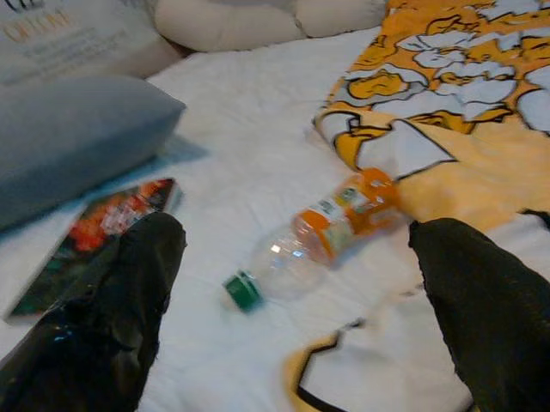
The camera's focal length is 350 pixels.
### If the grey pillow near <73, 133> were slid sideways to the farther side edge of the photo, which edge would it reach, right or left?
right

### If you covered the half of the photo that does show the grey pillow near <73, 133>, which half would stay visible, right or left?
right

